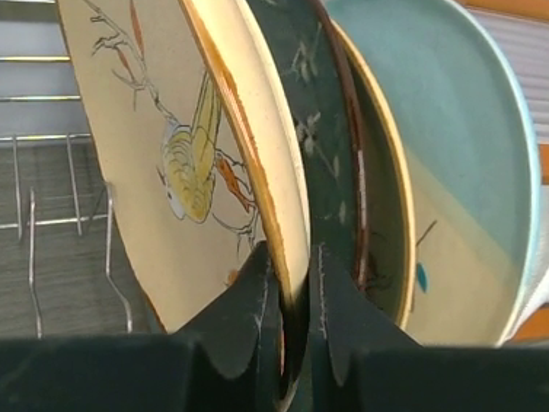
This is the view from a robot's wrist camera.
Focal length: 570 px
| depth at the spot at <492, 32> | 37.0cm |
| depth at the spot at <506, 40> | 38.0cm |
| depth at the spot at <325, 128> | 19.8cm |
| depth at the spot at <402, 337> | 8.9cm |
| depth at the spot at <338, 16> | 28.6cm |
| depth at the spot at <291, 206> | 11.4cm |
